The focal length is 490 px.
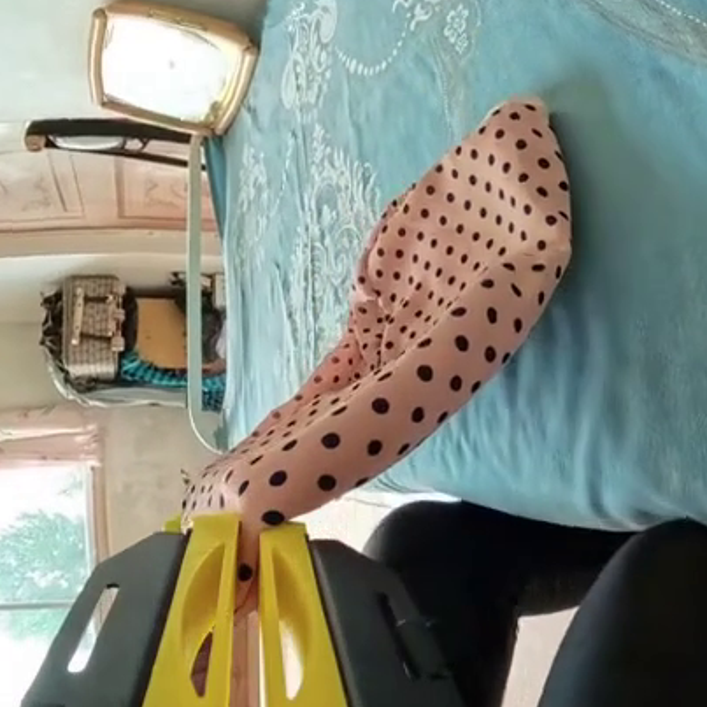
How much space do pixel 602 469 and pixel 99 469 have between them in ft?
13.03

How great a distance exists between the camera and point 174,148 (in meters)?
1.83

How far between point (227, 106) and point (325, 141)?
2.566 ft

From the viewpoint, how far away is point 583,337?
339 mm

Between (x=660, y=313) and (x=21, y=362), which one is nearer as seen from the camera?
(x=660, y=313)

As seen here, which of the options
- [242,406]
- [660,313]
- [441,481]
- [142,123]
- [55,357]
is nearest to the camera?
[660,313]

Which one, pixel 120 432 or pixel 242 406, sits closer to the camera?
pixel 242 406

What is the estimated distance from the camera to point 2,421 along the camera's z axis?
3.25 metres

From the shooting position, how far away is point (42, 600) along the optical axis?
11.044ft

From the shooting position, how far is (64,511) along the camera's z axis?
3.54 m

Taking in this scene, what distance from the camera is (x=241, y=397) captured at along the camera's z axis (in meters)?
1.31

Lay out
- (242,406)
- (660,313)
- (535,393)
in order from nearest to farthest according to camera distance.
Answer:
(660,313)
(535,393)
(242,406)

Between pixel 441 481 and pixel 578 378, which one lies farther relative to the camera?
pixel 441 481

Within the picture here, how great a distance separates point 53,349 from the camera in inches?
112.01

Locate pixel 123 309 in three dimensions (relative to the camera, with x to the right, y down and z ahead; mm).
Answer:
(-1449, -353, 3022)

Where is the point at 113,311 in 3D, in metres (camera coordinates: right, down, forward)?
(-1.470, -0.338, 2.911)

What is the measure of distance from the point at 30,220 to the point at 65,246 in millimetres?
280

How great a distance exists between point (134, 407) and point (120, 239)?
1.54m

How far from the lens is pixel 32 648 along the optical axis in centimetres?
321.6

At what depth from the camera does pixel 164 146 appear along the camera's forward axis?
1812 mm

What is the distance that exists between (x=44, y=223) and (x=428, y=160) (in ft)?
8.64

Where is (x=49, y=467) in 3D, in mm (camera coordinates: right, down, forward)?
(-2429, 785, 3381)

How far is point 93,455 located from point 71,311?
1.32m
